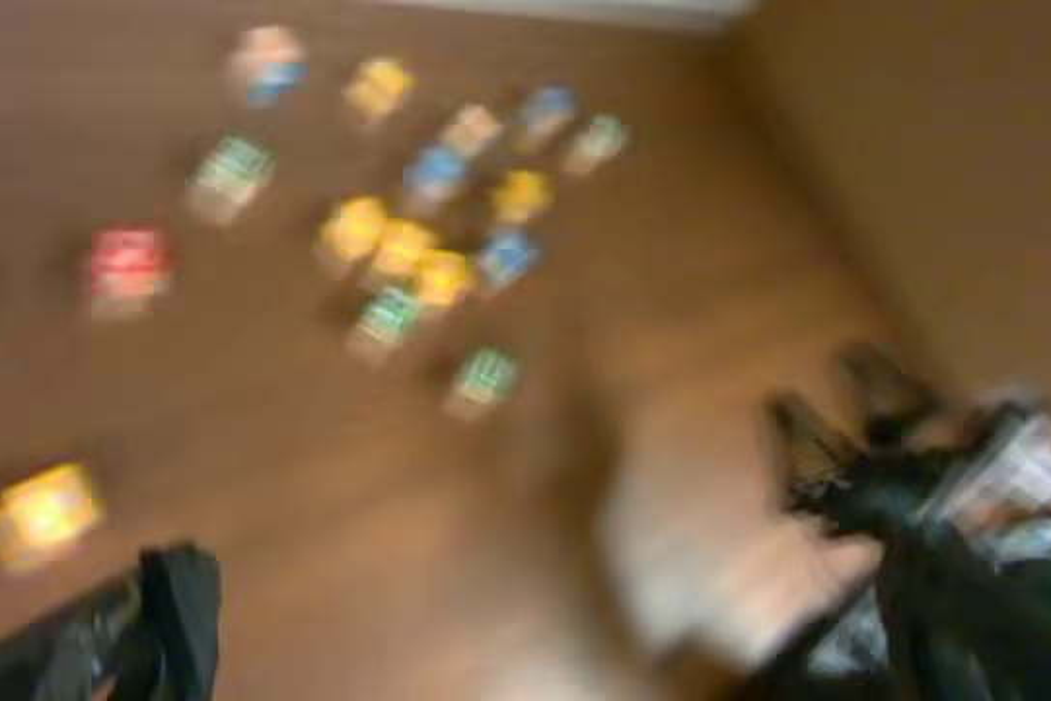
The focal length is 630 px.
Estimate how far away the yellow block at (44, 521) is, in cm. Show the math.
Actual span ≈ 4.8 cm
Edges: (25, 479), (61, 557)
Span in the image = sqrt((61 - 25)^2 + (557 - 479)^2) = 86 px
Distance = focal length * actual span / span in the image = 630 * 4.8 / 86 = 35.2 cm
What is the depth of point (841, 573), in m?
0.642
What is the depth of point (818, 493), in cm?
39.3
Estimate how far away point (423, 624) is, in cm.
41.7
